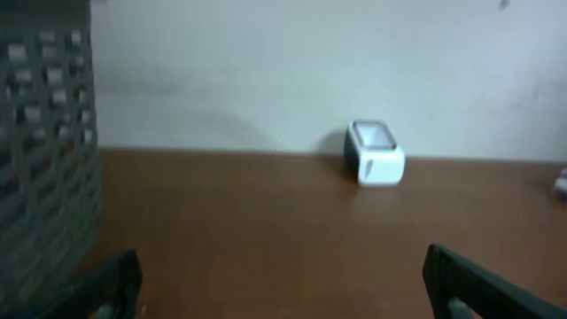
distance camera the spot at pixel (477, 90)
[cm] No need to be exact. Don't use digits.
sixty-four centimetres
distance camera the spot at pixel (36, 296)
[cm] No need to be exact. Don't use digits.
twenty-five centimetres
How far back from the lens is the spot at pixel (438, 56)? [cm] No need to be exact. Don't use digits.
sixty centimetres
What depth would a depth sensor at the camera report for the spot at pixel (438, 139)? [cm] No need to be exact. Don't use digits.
sixty-eight centimetres
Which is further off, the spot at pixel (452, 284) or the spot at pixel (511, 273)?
the spot at pixel (511, 273)
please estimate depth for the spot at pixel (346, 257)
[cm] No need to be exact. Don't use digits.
thirty-seven centimetres
